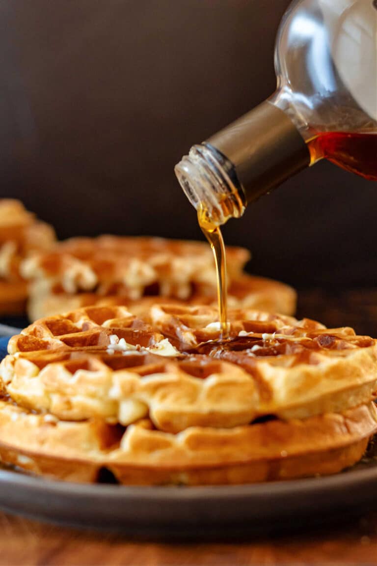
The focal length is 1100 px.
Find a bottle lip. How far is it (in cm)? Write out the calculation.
Position in the image: (210, 183)
Edge pixels: (190, 149), (230, 216)
Apparent size = √((230 − 190)² + (216 − 149)²) = 78 px
Real size ≈ 2.9 cm
Distance = focal length × real size ÷ apparent size = 1100 × 2.9 ÷ 78 = 40.9 cm
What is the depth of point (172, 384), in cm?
34.6
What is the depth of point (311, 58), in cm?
42.6
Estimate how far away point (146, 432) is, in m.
0.34
